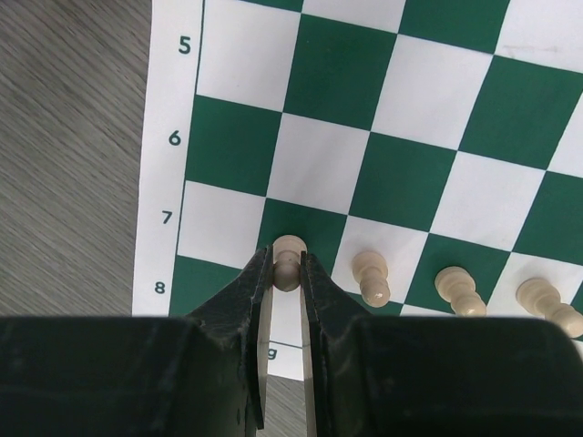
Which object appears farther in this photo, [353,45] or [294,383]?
[294,383]

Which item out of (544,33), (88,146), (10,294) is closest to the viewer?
(544,33)

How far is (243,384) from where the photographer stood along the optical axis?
6.3cm

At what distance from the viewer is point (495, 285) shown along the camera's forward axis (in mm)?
162

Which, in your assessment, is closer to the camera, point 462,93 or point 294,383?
point 462,93

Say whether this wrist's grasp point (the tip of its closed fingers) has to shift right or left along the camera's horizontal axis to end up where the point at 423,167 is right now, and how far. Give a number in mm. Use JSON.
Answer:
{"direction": "right", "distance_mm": 57}

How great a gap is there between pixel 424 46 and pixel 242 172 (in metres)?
0.087

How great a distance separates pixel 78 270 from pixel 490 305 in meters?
0.201

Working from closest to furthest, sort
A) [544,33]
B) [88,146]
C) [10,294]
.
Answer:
[544,33], [88,146], [10,294]

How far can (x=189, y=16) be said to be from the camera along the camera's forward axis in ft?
0.450

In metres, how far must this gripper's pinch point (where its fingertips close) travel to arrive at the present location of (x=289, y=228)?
0.018

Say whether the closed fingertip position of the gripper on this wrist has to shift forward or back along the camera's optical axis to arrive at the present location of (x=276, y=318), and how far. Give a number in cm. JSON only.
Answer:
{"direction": "forward", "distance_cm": 2.7}

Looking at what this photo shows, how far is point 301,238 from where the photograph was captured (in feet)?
0.532

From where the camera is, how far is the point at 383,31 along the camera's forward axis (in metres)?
0.134

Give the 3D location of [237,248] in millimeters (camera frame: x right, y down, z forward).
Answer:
(-26, 14, 166)

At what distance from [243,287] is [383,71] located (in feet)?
0.322

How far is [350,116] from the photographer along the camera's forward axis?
14.4 cm

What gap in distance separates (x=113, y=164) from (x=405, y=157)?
0.419 ft

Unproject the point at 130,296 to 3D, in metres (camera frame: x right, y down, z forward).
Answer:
(-0.082, 0.040, 0.180)

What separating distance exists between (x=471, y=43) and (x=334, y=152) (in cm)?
6.5

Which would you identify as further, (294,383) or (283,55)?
(294,383)

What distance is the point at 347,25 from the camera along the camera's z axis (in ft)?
0.440

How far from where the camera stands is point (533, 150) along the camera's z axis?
5.62 inches

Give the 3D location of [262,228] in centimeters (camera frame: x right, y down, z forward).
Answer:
(-1.4, 0.5, 16.2)

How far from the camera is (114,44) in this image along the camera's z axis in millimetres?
143

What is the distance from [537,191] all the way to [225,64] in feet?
0.456

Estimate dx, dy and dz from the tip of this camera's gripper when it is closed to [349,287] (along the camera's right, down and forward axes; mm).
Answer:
(29, 15, 19)
